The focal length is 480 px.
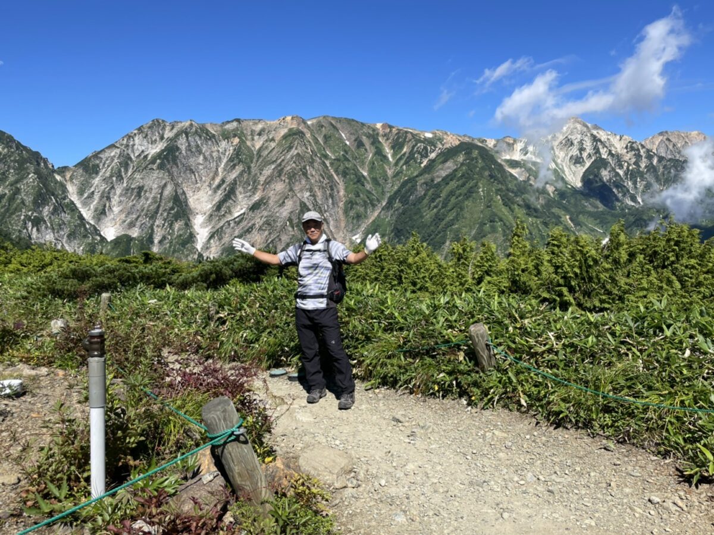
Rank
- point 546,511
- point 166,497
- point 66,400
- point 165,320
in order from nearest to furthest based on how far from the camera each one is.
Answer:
point 166,497 < point 546,511 < point 66,400 < point 165,320

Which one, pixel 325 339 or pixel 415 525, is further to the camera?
pixel 325 339

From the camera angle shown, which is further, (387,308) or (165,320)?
(165,320)

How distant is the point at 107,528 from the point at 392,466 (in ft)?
9.13

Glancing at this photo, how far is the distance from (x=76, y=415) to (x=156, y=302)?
228 inches

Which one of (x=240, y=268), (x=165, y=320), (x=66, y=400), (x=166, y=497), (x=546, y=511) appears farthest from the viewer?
(x=240, y=268)

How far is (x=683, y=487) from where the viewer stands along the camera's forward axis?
14.7 feet

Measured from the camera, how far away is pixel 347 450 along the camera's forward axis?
5438 mm

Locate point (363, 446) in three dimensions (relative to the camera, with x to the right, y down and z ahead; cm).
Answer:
(7, 207, 554)

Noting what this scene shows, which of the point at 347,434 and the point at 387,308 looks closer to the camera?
the point at 347,434

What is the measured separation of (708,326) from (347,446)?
4.58 metres

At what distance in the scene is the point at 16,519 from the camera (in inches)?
141

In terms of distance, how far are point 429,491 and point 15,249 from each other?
121 ft

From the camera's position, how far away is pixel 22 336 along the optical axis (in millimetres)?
8336

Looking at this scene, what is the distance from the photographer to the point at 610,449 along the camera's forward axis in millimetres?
5145

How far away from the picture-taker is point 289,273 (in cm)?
1290

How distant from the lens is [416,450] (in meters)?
5.46

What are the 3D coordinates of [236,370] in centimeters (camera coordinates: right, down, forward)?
(-176, 150, 701)

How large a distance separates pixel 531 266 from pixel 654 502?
9.53 meters

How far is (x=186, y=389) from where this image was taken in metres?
5.40

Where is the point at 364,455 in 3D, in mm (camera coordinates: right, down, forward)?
(83, 2085, 5340)

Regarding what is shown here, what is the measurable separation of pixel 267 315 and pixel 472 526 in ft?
18.6

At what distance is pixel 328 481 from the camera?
15.4ft
